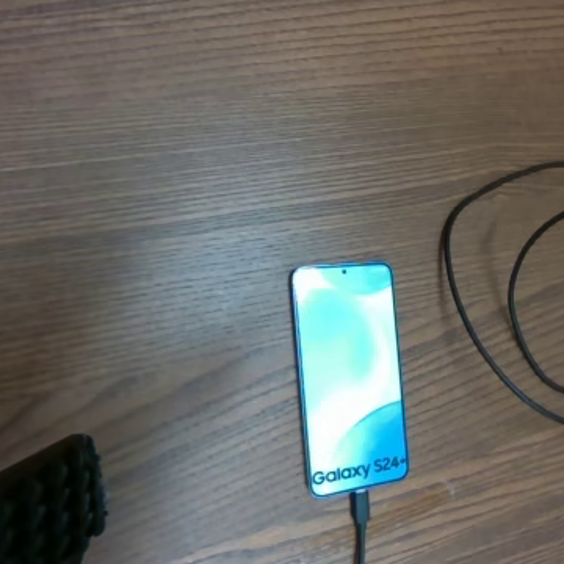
- fingertips → the phone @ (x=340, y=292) (mm): 265
